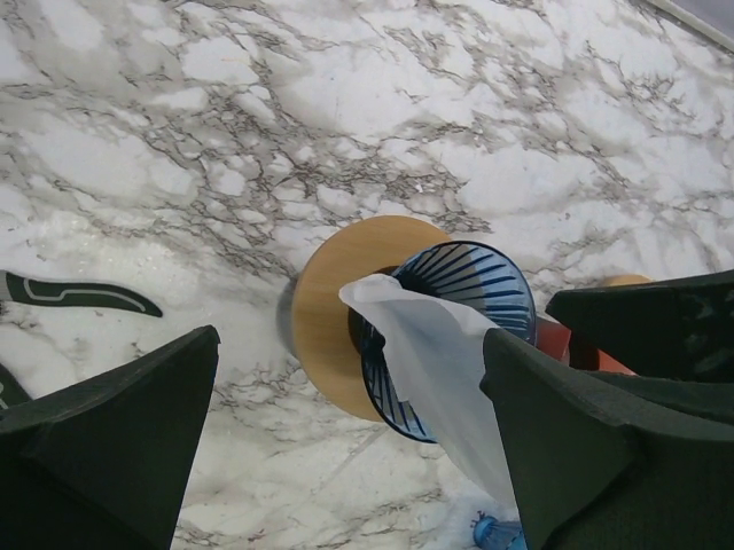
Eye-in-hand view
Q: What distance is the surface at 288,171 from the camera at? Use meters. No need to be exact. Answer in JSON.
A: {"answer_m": 0.38}
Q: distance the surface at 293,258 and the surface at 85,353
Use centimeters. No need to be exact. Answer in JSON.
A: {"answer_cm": 17}
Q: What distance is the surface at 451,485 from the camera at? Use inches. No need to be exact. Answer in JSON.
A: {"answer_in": 17}
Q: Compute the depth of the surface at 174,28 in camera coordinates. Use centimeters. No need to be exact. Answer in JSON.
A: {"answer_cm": 35}
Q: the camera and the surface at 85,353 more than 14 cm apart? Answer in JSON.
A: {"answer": true}
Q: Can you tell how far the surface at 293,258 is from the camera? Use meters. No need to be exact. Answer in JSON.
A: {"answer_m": 0.38}
